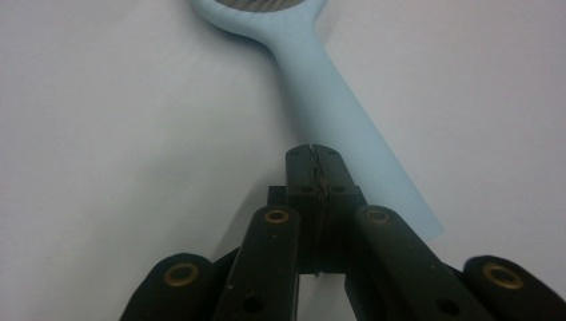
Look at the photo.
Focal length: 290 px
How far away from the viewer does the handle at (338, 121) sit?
The camera is 3.9 inches from the handle at (338, 121).
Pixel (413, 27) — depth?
Roughly 5.9 inches from the viewpoint.
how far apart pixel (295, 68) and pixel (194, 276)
~3.2 inches
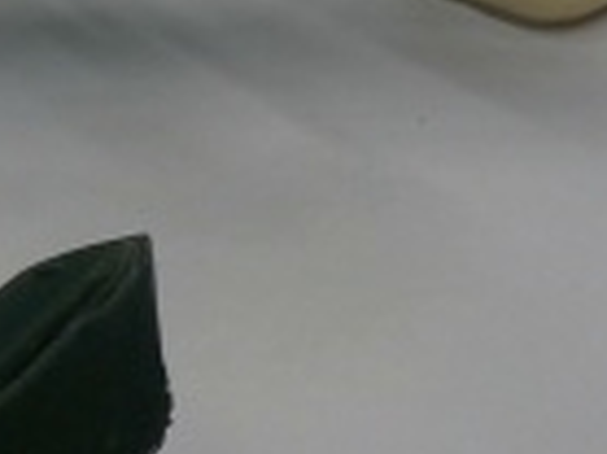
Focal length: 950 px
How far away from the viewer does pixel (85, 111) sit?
The camera is 12.2 inches from pixel (85, 111).
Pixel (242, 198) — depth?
Roughly 10.4 inches from the viewpoint.
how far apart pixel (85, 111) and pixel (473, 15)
~5.7 inches
